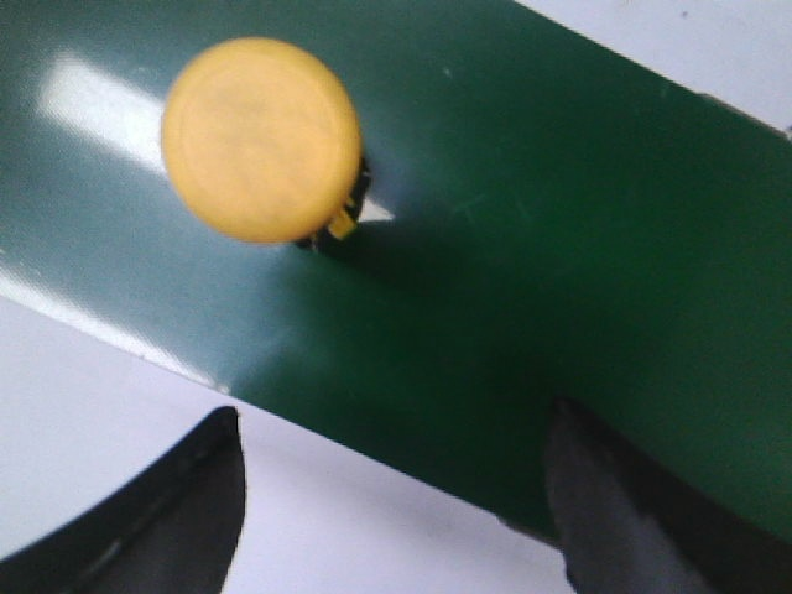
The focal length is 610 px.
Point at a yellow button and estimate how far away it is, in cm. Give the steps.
Position in the image: (262, 142)
Edges: (261, 38), (261, 241)
Size in pixels = 241 − 38 = 203 px
Real size ≈ 3.2 cm
Depth = focal length × real size / size in pixels = 610 × 3.2 / 203 = 9.6 cm
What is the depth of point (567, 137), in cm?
19.3
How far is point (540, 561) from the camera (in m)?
0.276
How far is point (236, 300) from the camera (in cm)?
19.1
